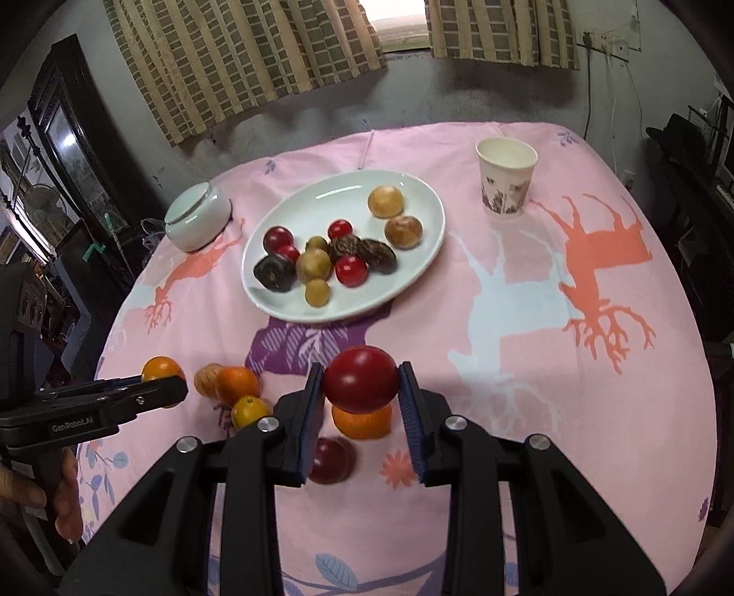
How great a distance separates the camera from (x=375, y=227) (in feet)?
1.141

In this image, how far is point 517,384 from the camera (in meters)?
0.201

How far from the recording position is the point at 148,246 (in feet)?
3.065

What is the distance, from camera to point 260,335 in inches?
11.85

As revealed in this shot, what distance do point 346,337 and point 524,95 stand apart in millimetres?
1006

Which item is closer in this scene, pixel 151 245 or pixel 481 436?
pixel 481 436

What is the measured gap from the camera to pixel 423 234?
311mm

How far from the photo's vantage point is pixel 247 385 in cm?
24.0

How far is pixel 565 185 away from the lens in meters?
0.294

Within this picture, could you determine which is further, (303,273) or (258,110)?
(258,110)

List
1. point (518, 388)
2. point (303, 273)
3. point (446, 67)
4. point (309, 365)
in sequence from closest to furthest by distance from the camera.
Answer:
1. point (518, 388)
2. point (309, 365)
3. point (303, 273)
4. point (446, 67)

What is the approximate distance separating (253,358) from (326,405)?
0.104 metres

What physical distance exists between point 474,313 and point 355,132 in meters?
0.924

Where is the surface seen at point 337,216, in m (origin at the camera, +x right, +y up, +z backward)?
(-0.036, 0.116, -0.378)

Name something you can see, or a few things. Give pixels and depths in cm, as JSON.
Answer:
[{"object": "white oval plate", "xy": [413, 275], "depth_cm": 25.1}, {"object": "paper cup", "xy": [506, 180], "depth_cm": 25.1}, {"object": "white lidded ceramic jar", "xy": [198, 219], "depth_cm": 41.4}, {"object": "tan fruit", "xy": [208, 377], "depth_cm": 25.0}, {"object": "dark red fruit", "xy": [331, 460], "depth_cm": 18.6}]

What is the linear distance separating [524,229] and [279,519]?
0.390 metres

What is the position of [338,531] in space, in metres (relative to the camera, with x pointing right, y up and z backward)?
(-0.020, -0.188, -0.171)

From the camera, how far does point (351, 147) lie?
48.4 centimetres
